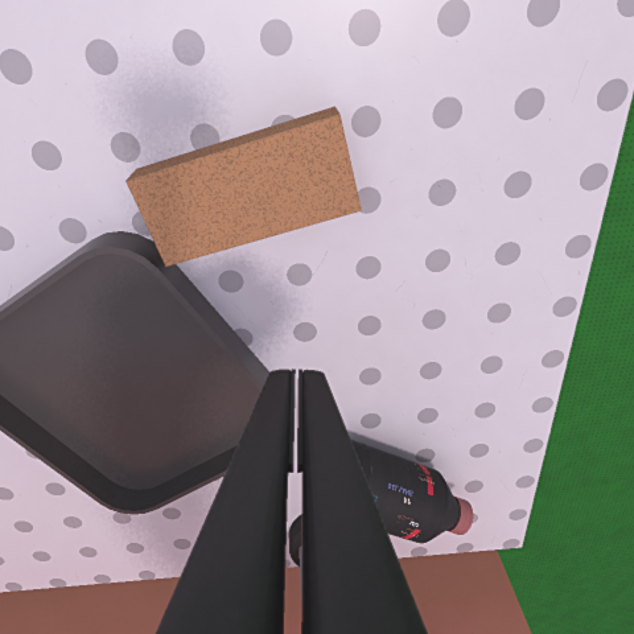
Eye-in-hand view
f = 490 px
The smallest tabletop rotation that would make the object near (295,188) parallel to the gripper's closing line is 17°.
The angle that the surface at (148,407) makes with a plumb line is 90°.
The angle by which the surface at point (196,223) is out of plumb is 90°.
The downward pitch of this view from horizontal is 58°.
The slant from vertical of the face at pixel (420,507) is 52°.
